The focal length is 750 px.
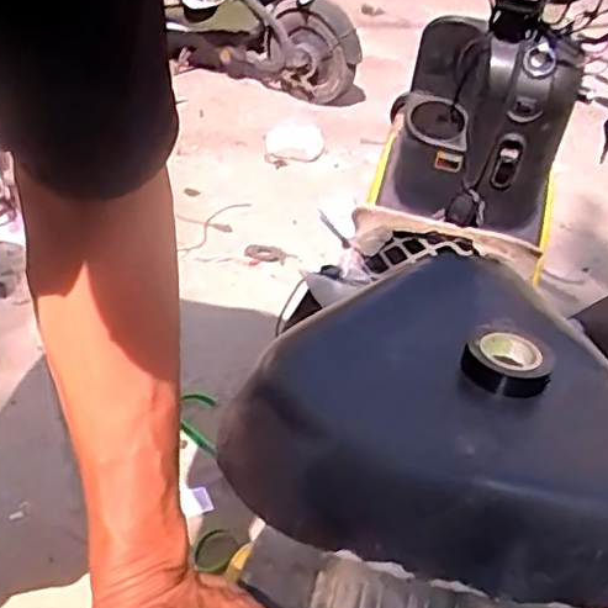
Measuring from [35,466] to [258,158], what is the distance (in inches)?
47.37

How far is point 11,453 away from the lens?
129.0 centimetres

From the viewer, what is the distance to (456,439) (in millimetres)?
420

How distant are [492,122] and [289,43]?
1638 mm

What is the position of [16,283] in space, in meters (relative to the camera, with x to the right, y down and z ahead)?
(-0.639, -0.046, 1.679)

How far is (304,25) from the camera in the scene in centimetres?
236.2

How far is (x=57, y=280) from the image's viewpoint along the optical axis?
1.362 feet

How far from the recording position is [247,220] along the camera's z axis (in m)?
1.945

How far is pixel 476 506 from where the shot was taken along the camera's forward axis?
0.386m

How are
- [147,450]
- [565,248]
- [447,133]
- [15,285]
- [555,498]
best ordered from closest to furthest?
[555,498] → [147,450] → [447,133] → [15,285] → [565,248]

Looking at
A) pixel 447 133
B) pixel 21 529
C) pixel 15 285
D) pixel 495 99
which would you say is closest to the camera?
pixel 495 99

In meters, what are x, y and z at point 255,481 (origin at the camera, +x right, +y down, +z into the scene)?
(-0.028, 0.105, 0.440)

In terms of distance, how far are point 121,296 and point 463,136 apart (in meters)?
0.650

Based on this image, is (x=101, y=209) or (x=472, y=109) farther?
(x=472, y=109)

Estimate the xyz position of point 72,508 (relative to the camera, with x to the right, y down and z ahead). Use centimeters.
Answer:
(-36.7, 32.4, 118.5)

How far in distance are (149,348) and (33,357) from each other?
1.186 meters

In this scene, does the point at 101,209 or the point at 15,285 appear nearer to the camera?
the point at 101,209

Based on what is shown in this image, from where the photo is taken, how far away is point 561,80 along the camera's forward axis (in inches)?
34.15

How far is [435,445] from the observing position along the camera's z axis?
1.394 ft

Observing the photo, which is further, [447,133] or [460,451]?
[447,133]

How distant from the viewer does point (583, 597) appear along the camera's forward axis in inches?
15.89

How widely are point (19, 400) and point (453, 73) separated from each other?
3.170ft

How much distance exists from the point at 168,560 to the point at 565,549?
235mm
